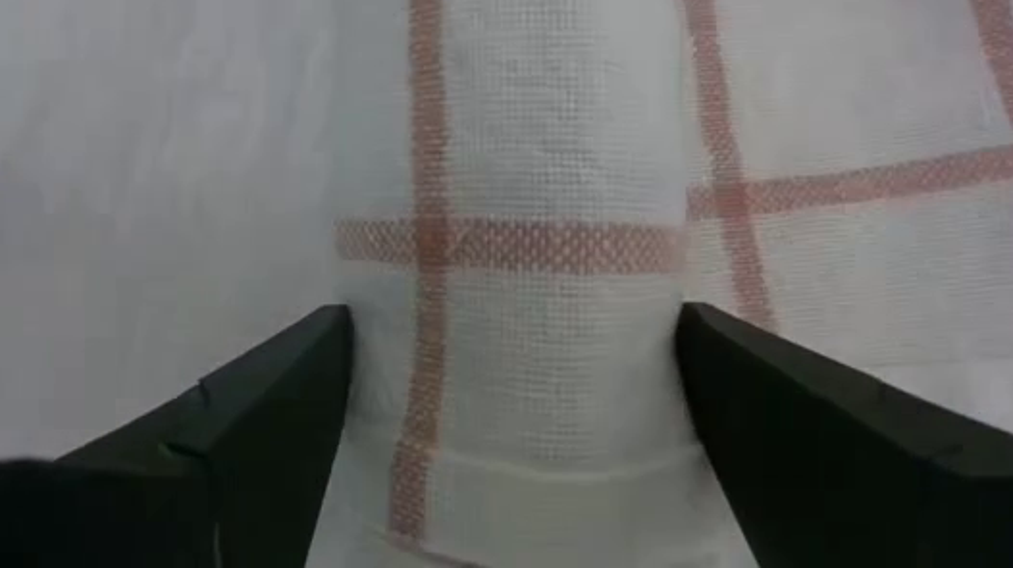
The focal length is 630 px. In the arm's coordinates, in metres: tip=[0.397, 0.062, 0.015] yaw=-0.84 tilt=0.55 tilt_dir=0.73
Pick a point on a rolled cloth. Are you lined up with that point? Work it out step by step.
Rolled cloth: pixel (511, 434)
Spot straight below the gripper: (516, 330)
Offset right in the picture ≈ -0.002 m
Offset up in the picture ≈ -0.016 m
Picture right, in the arm's axes = (cos(yaw), sin(yaw)) = (cos(-0.84), sin(-0.84)) = (0.667, -0.745)
Picture up, in the arm's axes = (-sin(yaw), cos(yaw)) = (0.745, 0.667)
Move = offset right × picture right + offset up × picture up = -0.002 × (0.667, -0.745) + (-0.016) × (0.745, 0.667) = (-0.013, -0.009) m
Target = tip + move = (0.397, 0.062) + (-0.013, -0.009) = (0.384, 0.053) m
Distance to move = √((-0.013)² + (-0.009)²) = 0.016 m
Lined up (within 0.02 m)? 0.016 < 0.02, so yes
